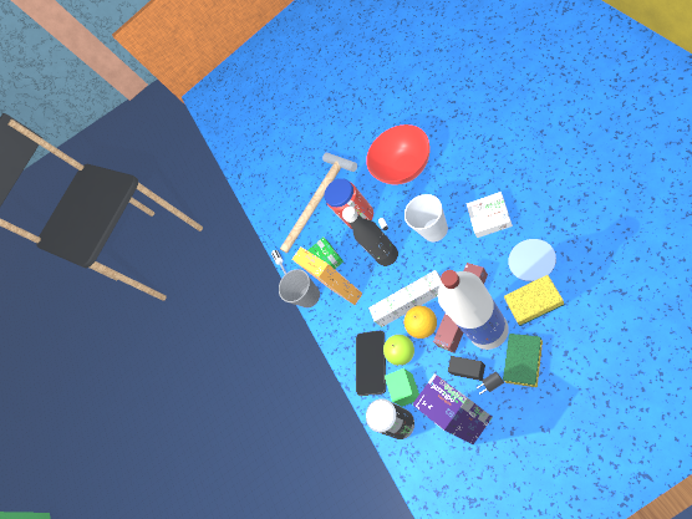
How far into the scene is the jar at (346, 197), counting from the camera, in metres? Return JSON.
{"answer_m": 1.35}
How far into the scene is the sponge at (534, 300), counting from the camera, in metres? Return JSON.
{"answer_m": 1.16}
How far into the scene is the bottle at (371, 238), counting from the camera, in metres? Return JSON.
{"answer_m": 1.26}
